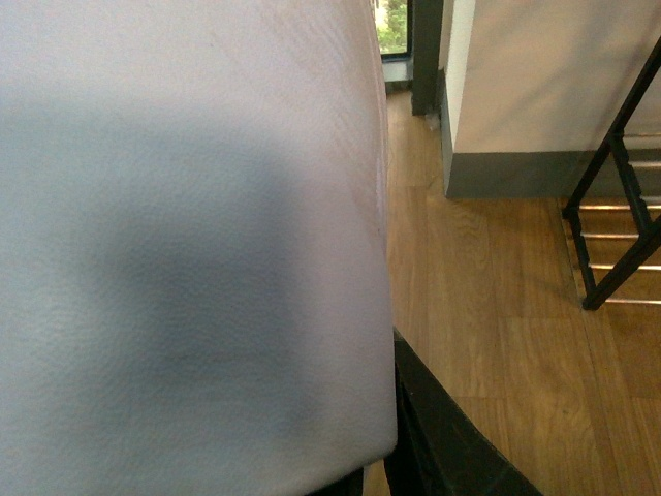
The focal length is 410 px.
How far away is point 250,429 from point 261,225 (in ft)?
0.100

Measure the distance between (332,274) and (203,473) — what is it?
3.5 centimetres

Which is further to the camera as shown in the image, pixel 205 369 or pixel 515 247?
pixel 515 247

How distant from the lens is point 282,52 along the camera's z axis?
0.235 ft

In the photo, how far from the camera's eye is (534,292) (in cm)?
65.6

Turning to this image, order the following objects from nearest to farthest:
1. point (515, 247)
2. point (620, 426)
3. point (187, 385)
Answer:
point (187, 385) < point (620, 426) < point (515, 247)

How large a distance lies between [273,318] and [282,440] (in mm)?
18

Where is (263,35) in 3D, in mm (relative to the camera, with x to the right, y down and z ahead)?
(-11, -38, 70)

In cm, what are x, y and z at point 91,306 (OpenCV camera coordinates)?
(-3.5, 0.8, 6.1)

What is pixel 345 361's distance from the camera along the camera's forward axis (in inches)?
2.66

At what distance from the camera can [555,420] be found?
56.2cm

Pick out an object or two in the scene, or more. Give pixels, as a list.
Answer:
- shoe rack (620, 238)

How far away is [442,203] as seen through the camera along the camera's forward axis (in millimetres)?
773

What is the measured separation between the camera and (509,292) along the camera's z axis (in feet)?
2.170

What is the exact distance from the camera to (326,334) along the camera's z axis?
0.067m

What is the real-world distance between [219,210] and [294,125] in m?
0.020

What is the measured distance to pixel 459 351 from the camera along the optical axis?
24.50 inches
